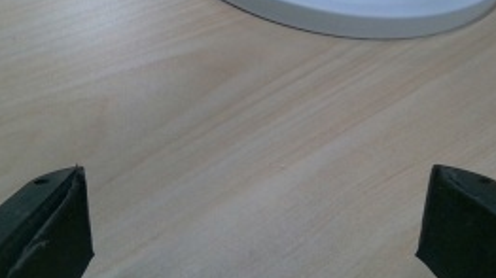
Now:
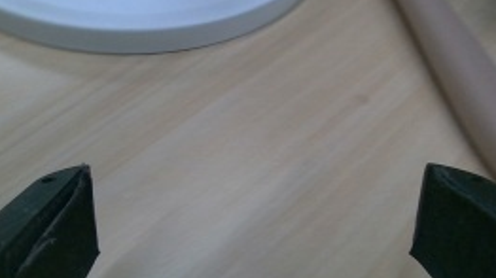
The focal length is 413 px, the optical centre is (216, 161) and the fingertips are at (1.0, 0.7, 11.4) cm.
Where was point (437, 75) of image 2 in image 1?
out of view
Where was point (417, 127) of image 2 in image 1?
out of view
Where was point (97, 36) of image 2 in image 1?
[326, 18]
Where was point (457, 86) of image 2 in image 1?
out of view
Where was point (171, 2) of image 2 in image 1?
out of view
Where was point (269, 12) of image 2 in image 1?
[466, 15]
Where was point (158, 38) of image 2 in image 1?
[375, 25]
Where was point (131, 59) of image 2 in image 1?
[349, 41]
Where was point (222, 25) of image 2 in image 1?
[431, 20]
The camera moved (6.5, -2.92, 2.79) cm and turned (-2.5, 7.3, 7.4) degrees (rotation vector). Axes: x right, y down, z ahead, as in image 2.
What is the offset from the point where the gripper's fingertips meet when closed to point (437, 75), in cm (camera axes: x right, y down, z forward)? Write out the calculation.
In image 1: out of view, so can't triangulate
Estimated depth ~ 17.9 cm
Right of the camera = (x - centre x) * depth / focal length = (437 - 216) * 17.9 / 413 = 9.6 cm
Down from the camera = (y - centre y) * depth / focal length = (75 - 161) * 17.9 / 413 = -3.7 cm
From the fingertips = (right, down, depth) - fingertips = (9.6, -3.7, 17.9) - (1.0, 0.7, 11.4) = (8.6, -4.4, 6.5) cm
Between the fingers? no
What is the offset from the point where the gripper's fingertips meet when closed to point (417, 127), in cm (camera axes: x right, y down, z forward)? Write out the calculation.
In image 1: out of view, so can't triangulate
Estimated depth ~ 16.6 cm
Right of the camera = (x - centre x) * depth / focal length = (417 - 216) * 16.6 / 413 = 8.1 cm
Down from the camera = (y - centre y) * depth / focal length = (127 - 161) * 16.6 / 413 = -1.4 cm
From the fingertips = (right, down, depth) - fingertips = (8.1, -1.4, 16.6) - (1.0, 0.7, 11.4) = (7.1, -2.1, 5.2) cm
Between the fingers? no
